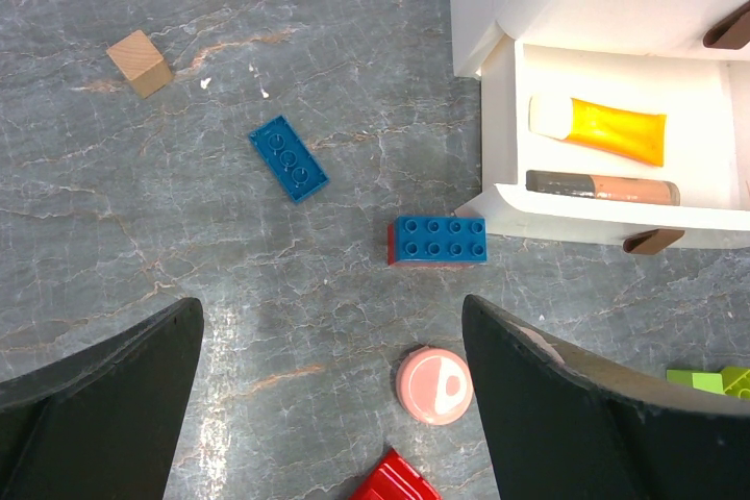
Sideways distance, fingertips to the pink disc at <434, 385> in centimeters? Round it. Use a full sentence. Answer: The horizontal offset in the image from the tool tip to the pink disc at <434, 385> is 7 centimeters to the right.
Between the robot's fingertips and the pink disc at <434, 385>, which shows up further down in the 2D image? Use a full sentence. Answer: The pink disc at <434, 385> is further down in the 2D image.
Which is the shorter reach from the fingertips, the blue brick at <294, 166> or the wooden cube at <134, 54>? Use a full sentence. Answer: Comparing distances from the fingertips to the blue brick at <294, 166> and to the wooden cube at <134, 54>, the shorter one belongs to the blue brick.
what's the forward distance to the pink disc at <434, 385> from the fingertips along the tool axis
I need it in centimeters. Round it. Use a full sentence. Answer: Projected onto the approach axis, the distance from the fingertips to the pink disc at <434, 385> comes to 5 centimeters.
